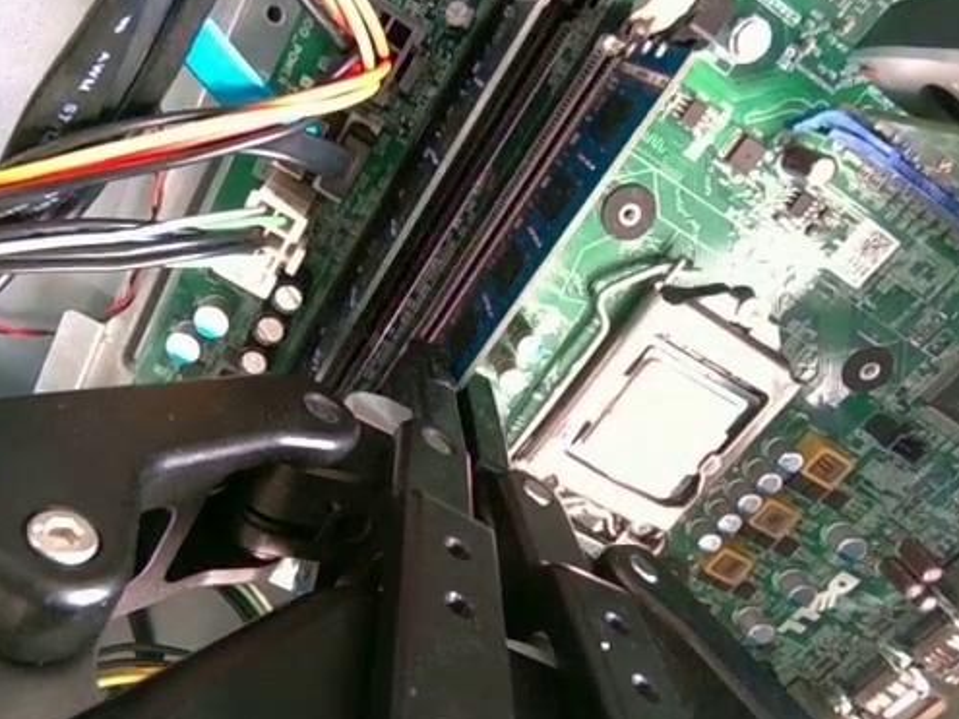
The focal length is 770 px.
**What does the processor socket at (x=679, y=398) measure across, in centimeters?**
I'd estimate 5.4 centimeters.

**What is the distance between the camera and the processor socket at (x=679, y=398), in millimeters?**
Depth: 184 millimeters.

